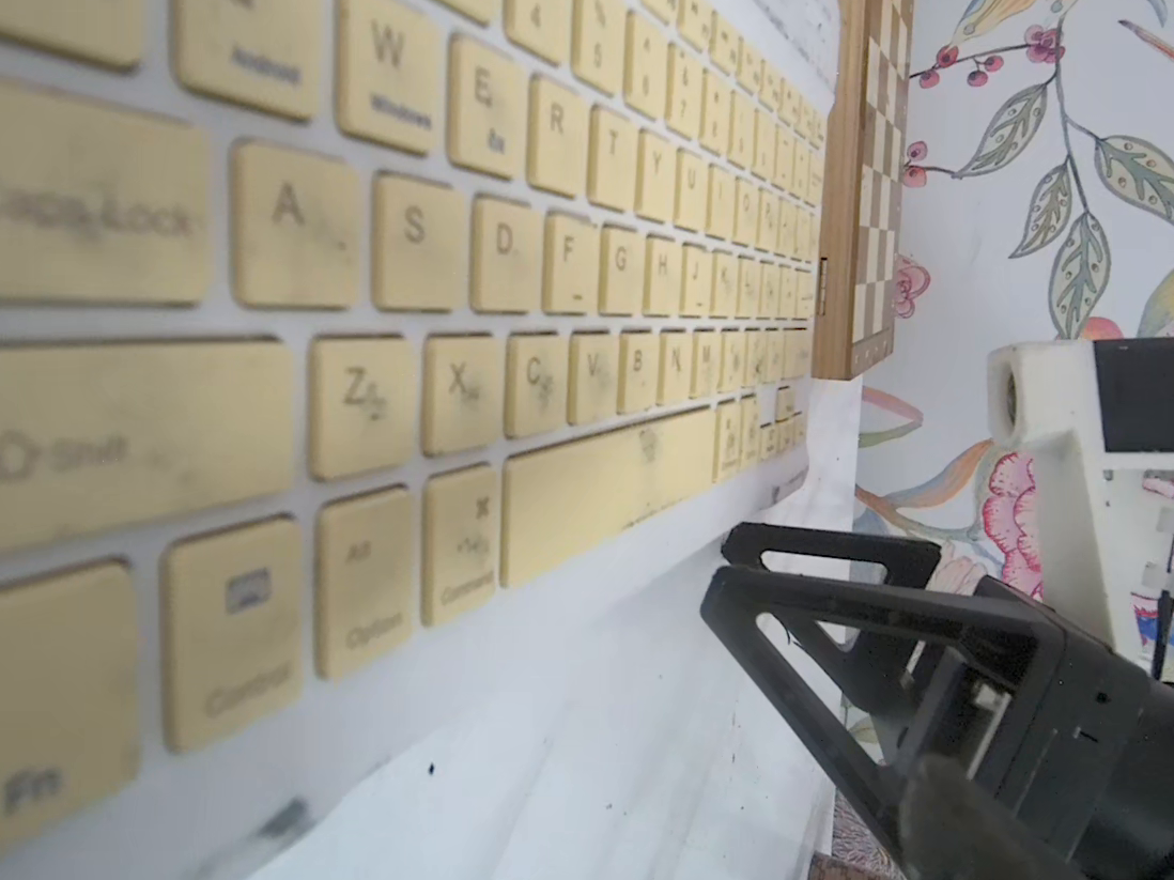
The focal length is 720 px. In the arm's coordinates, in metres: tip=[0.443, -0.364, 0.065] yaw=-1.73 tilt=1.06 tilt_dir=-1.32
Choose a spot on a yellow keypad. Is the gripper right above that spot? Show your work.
Yellow keypad: at (313, 237)
Where the gripper would land: (482, 771)
Error right in the picture ≈ -0.028 m
Error up in the picture ≈ 0.067 m
Picture right, in the arm's axes = (cos(yaw), sin(yaw)) = (cos(-1.73), sin(-1.73)) = (-0.159, -0.987)
Picture up, in the arm's axes = (-sin(yaw), cos(yaw)) = (0.987, -0.159)
Move = error right · picture right + error up · picture up = -0.028 · (-0.159, -0.987) + 0.067 · (0.987, -0.159) = (0.071, 0.017) m
New position = tip + move = (0.443, -0.364) + (0.071, 0.017) = (0.514, -0.347) m
Distance to move = √(0.071² + 0.017²) = 0.073 m
Lined up (within 0.02 m)? 0.073 ≥ 0.02, so no
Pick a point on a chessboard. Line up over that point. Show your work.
Chessboard: at (864, 104)
Where the gripper would land: (482, 771)
Error right in the picture ≈ 0.282 m
Error up in the picture ≈ 0.146 m
Picture right, in the arm's axes = (cos(yaw), sin(yaw)) = (cos(-1.73), sin(-1.73)) = (-0.159, -0.987)
Picture up, in the arm's axes = (-sin(yaw), cos(yaw)) = (0.987, -0.159)
Move = error right · picture right + error up · picture up = 0.282 · (-0.159, -0.987) + 0.146 · (0.987, -0.159) = (0.099, -0.302) m
New position = tip + move = (0.443, -0.364) + (0.099, -0.302) = (0.542, -0.666) m
Distance to move = √(0.099² + (-0.302)²) = 0.318 m
Lined up before moving (within 0.02 m)? 0.318 ≥ 0.02, so no
